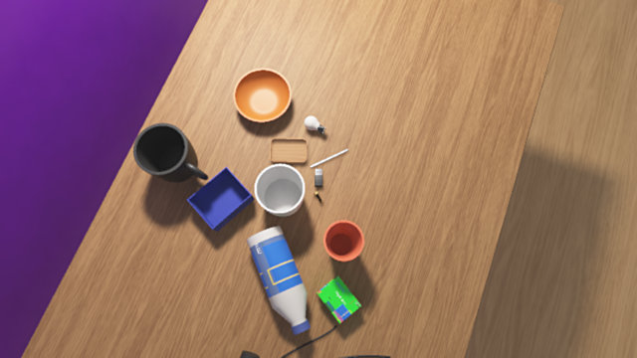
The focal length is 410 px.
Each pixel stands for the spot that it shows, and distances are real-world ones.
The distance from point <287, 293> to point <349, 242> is 6 in.
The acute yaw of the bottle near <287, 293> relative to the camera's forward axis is 25 deg.
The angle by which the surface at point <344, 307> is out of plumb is 90 deg.
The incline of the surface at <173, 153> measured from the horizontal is 1 deg.
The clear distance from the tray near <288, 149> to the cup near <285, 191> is 1 in.
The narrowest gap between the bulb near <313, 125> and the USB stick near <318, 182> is 3 in.
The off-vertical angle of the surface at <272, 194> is 90 deg.
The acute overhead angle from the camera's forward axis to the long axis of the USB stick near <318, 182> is 2 deg.
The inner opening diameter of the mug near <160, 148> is 3 in.
